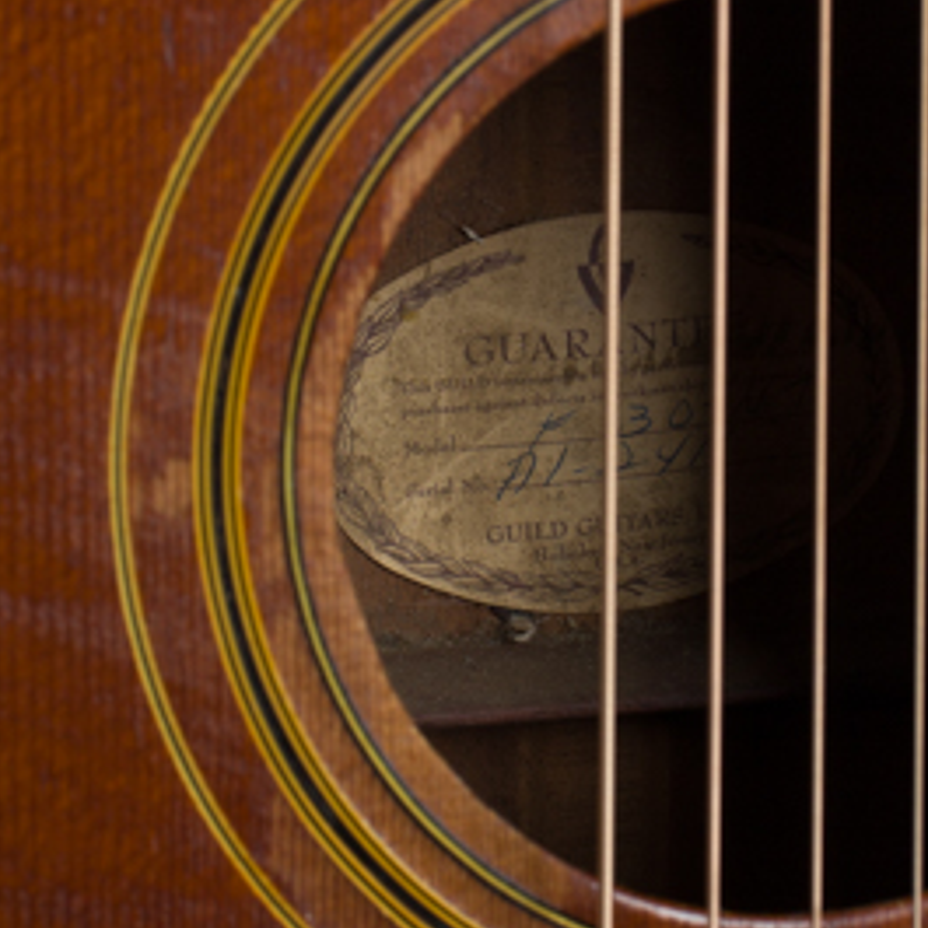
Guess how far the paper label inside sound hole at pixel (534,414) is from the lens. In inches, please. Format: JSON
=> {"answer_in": 14}
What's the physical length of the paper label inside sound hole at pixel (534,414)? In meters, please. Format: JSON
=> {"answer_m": 0.07}
